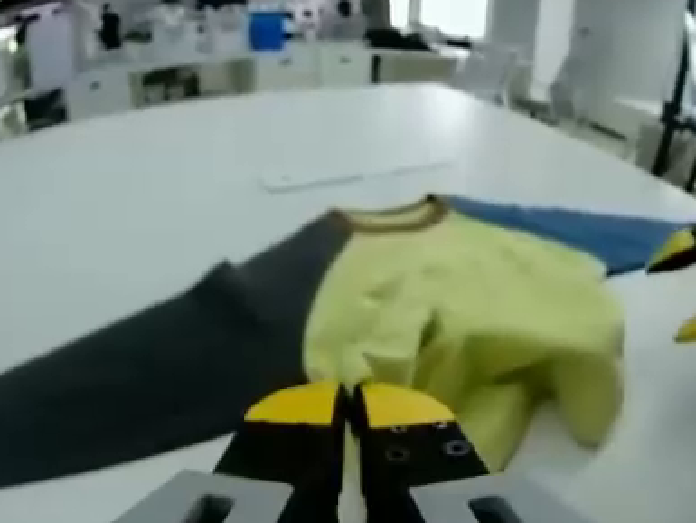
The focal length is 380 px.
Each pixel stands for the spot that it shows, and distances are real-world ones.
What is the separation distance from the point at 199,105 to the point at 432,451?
38.08 inches

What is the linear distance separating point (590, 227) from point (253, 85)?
2.275 metres

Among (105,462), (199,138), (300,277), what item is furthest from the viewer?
(199,138)

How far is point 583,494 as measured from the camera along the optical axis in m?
0.165

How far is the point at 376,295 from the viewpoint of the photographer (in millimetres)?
283

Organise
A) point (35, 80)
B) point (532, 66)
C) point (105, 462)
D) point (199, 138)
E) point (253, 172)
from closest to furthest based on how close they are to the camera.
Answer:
point (105, 462), point (253, 172), point (199, 138), point (35, 80), point (532, 66)

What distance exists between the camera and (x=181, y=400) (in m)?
0.217

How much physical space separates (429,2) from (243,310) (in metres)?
6.140

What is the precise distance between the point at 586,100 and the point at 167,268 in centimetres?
511.0

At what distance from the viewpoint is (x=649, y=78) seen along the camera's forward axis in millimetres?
2998

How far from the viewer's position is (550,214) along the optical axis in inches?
17.38

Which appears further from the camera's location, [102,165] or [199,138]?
[199,138]

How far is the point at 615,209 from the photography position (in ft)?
1.550

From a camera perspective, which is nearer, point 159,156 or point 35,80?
point 159,156

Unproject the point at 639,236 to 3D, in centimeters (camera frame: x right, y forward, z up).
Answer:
(38.6, 40.4, 2.3)

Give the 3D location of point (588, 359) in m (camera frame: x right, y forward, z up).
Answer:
(0.135, 0.182, -0.058)

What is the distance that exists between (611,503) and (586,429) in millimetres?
56

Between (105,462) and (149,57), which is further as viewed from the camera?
(149,57)

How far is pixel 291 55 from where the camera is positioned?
84.95 inches

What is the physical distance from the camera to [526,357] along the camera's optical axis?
203mm

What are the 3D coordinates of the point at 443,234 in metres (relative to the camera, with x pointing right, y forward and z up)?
(0.097, 0.383, 0.027)

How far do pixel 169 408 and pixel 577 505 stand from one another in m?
0.252

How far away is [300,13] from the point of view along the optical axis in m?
5.004
